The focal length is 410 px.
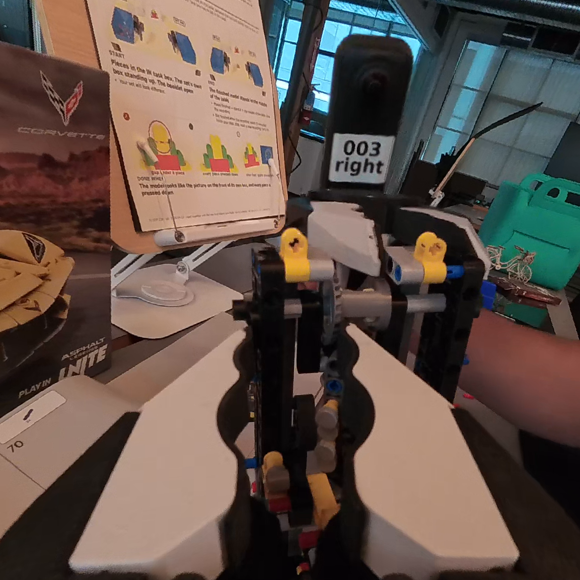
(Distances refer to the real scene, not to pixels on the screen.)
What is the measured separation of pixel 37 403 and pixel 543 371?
17.50 inches

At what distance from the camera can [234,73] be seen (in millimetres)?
565

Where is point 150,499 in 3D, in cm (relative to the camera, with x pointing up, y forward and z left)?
(-3.8, 6.7, 2.5)

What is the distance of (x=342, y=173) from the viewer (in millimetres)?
290

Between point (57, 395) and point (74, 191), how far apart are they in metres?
0.162

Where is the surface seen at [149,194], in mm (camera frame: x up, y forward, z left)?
(87, 438, 140)

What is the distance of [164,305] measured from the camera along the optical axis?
0.577m

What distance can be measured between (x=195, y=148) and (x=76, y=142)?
0.184 metres

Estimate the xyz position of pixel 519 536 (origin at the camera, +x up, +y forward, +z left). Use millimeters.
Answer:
(-41, 59, -38)

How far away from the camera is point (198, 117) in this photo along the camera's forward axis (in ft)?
1.658

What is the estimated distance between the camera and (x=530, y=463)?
425 millimetres

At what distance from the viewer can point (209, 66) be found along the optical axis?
52.4cm

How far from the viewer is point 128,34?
0.430m

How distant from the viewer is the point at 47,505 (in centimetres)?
6.6

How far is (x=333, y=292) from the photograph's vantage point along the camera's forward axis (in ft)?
0.441
